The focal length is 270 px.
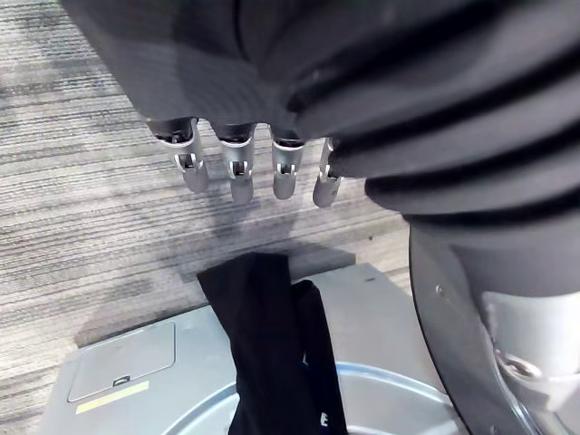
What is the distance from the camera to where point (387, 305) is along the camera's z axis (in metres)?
0.43

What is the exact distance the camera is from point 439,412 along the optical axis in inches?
11.53

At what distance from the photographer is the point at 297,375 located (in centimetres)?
33.3

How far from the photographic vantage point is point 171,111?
0.263ft

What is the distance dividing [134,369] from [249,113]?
42.7cm

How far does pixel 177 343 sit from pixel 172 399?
0.09 meters

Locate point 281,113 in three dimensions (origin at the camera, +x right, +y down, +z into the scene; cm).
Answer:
(-0.4, -2.9, 7.1)

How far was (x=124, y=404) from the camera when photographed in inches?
13.01

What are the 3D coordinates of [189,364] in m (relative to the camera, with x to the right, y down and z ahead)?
(-0.142, 0.184, 0.367)

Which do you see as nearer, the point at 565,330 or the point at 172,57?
the point at 172,57

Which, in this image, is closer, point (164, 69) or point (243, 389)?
point (164, 69)

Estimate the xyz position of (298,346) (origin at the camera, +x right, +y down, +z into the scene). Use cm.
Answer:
(0.2, 15.9, 36.4)

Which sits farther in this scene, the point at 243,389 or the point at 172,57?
the point at 243,389

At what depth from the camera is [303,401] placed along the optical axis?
1.029 ft

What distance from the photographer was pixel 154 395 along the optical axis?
0.34 meters

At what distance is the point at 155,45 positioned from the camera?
60 millimetres

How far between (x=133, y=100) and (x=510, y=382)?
0.657 ft

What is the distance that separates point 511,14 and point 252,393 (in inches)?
13.99

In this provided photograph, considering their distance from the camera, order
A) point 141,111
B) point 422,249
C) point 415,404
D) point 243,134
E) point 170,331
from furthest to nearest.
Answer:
1. point 170,331
2. point 415,404
3. point 422,249
4. point 243,134
5. point 141,111

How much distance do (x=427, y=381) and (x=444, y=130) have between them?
0.36 meters

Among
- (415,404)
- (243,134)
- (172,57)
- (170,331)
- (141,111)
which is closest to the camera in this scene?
(172,57)

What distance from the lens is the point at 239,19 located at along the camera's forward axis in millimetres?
50

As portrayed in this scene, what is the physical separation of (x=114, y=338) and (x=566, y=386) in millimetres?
531
